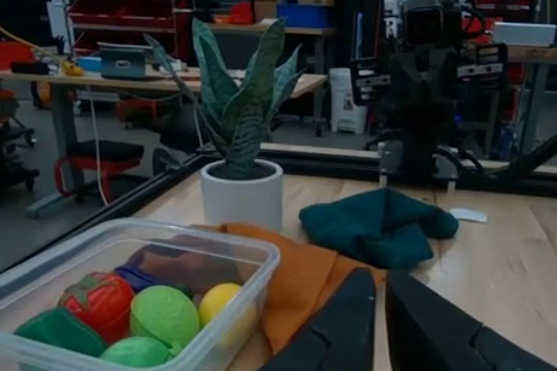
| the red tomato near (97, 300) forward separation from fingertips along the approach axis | 198 mm |
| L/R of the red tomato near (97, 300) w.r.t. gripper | left |
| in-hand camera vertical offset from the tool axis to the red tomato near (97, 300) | down 119 mm |
